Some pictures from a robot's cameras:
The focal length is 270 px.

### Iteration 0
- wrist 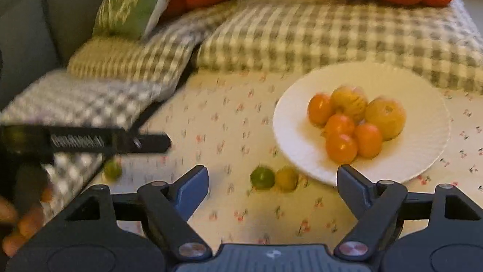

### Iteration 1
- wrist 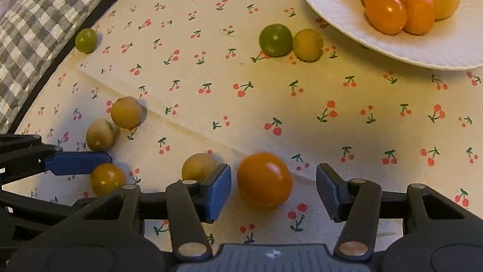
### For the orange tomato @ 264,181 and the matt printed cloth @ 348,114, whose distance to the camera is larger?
The matt printed cloth

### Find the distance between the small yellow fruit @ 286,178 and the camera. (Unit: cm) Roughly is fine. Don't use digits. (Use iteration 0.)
Twenty-nine centimetres

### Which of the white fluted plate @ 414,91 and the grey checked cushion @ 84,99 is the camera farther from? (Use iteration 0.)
The grey checked cushion

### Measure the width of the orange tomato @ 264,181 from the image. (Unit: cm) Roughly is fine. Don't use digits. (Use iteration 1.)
Three centimetres

